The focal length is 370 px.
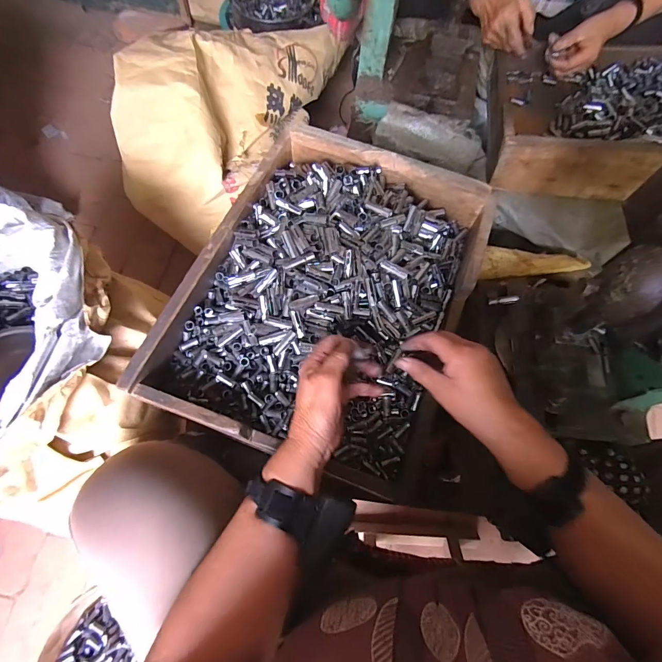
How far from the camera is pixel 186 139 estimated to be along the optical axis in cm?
68.3

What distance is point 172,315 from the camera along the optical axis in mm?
451

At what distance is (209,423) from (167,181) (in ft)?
1.754

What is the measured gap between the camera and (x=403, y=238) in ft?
1.736

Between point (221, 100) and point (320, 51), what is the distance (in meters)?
0.275

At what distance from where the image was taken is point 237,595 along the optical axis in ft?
1.004

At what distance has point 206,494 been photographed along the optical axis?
392 millimetres

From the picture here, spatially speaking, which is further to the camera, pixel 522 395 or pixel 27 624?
pixel 27 624

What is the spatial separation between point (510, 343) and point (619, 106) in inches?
19.28

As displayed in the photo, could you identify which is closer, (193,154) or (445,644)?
(445,644)

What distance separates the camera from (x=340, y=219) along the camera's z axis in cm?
50.7

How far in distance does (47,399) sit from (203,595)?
281 millimetres

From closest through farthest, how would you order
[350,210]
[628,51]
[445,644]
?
[445,644], [350,210], [628,51]

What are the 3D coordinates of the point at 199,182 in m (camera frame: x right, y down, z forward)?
(-0.254, -0.288, 0.717)

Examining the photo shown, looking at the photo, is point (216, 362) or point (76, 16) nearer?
point (216, 362)

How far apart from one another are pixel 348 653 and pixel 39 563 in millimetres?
757

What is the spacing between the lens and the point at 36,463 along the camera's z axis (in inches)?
16.98

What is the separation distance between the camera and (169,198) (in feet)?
2.470

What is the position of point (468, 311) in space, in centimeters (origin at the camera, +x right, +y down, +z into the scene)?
(19.9, -2.8, 53.5)

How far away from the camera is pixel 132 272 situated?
3.280ft

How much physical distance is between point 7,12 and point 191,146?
119.7 centimetres

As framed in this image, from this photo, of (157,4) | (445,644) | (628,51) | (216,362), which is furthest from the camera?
(157,4)

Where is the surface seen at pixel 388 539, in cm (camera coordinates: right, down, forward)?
(12.0, 43.5, 77.4)
